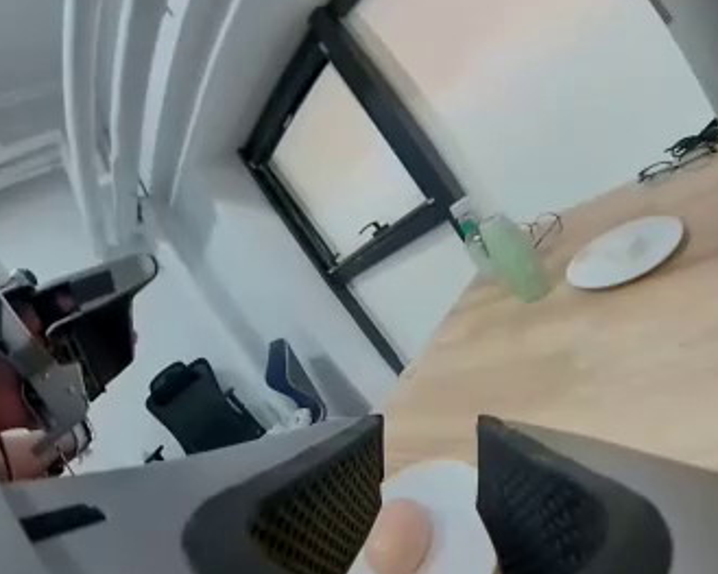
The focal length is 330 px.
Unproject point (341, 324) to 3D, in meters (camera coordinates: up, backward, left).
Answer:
(-0.198, -1.785, 0.095)

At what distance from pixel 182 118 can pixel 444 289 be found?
147.6 cm

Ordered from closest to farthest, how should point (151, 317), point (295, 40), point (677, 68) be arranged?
point (677, 68) → point (295, 40) → point (151, 317)

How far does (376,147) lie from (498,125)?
0.50 m

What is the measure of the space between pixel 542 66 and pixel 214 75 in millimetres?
1194

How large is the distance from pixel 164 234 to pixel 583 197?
2.24 metres

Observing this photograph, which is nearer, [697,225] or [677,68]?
[697,225]

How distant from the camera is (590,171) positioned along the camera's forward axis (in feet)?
2.55

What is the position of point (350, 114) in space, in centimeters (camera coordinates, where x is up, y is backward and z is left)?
(67.7, -121.7, 5.5)

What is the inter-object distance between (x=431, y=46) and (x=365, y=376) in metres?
1.54

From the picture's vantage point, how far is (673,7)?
178 millimetres

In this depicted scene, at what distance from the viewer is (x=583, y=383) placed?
0.22 m

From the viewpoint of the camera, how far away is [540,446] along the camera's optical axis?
77mm

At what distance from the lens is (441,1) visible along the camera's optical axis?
79.4 centimetres

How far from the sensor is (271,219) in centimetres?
173.9

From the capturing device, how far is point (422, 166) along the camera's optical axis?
1080mm

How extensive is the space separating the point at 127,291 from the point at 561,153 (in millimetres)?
1044

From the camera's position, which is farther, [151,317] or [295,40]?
[151,317]

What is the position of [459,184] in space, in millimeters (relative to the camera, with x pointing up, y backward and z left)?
(365, -1094, -349)

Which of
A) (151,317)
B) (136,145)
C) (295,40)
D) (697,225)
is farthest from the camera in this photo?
(151,317)

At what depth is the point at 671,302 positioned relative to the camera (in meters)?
0.20

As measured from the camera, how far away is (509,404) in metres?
0.27

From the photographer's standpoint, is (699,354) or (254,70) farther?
(254,70)
